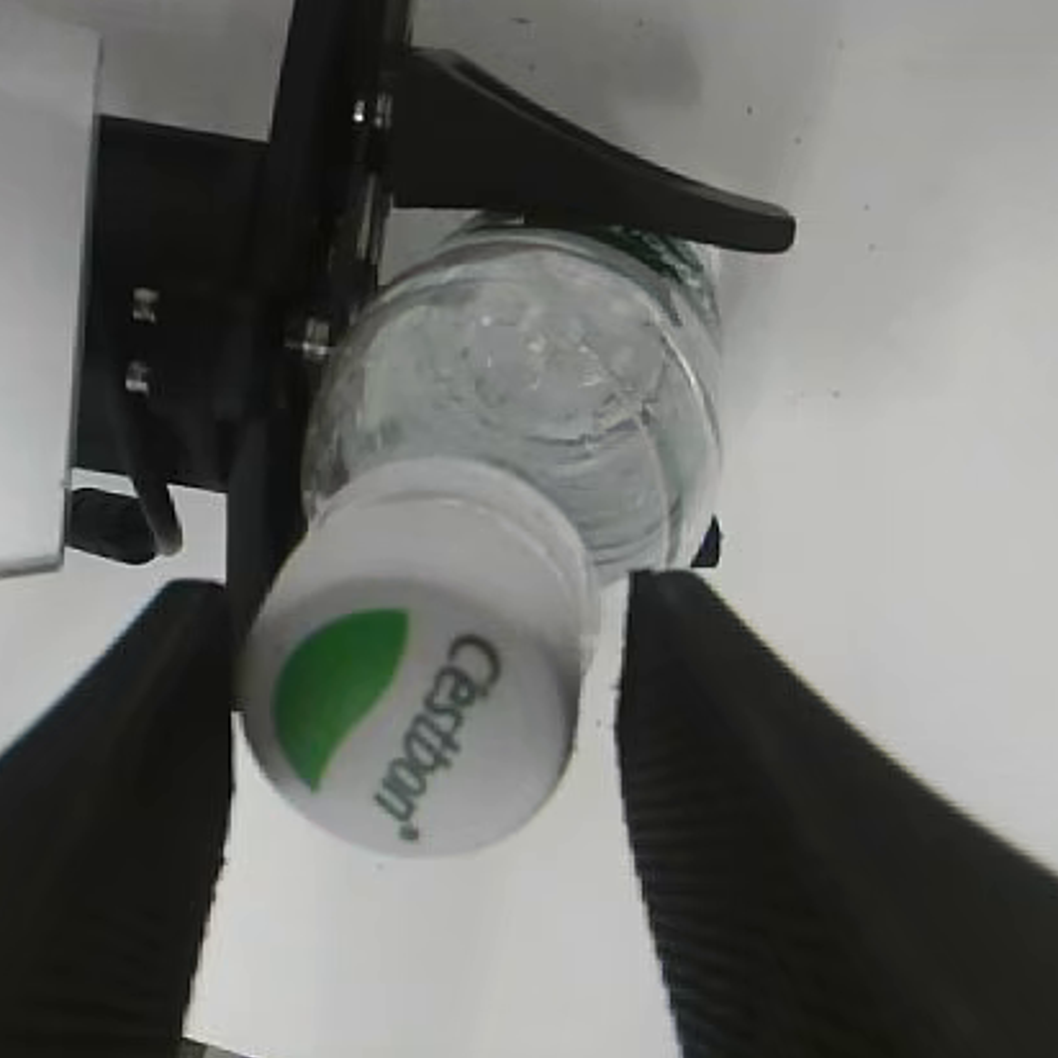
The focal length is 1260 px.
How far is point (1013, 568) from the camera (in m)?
0.270
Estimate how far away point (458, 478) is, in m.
0.113
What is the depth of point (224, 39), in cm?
28.5
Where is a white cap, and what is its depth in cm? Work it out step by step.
Location: (414, 656)
Opposite edges: (339, 835), (516, 481)
Span in pixels = √((516 − 339)² + (835 − 481)²) = 396 px
Real span ≈ 3.4 cm
Distance = focal length × real span ÷ span in pixels = 1260 × 3.4 ÷ 396 = 10.8 cm
